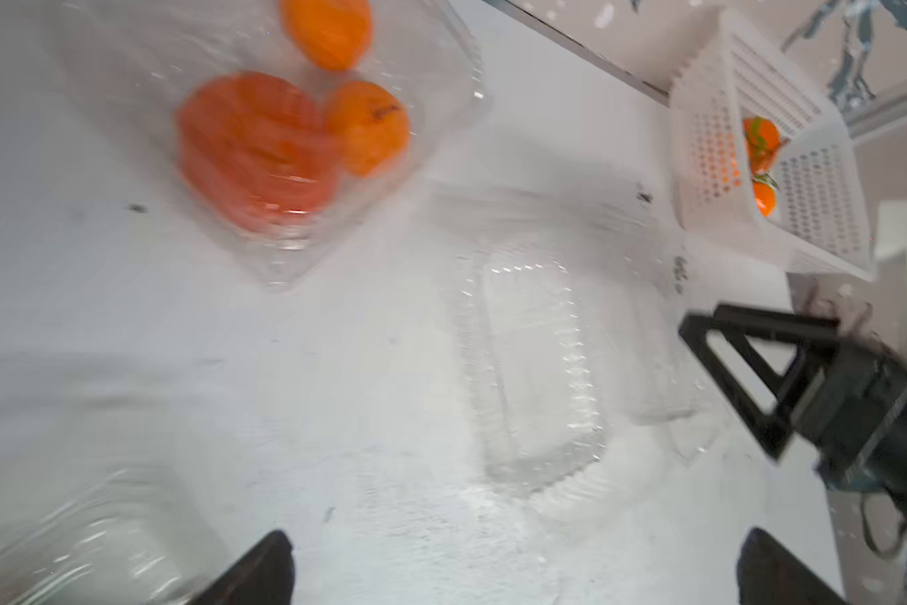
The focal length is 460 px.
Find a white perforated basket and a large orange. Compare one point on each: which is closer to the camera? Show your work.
White perforated basket: at (734, 95), depth ~ 48.5 cm
Large orange: at (257, 148), depth ~ 22.8 cm
Comparison: 22.8 < 48.5
Closer to the camera: large orange
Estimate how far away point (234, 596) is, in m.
0.076
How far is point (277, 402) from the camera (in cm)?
26.7
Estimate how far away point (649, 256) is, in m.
0.511
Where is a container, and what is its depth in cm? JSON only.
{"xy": [158, 22], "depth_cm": 27.5}
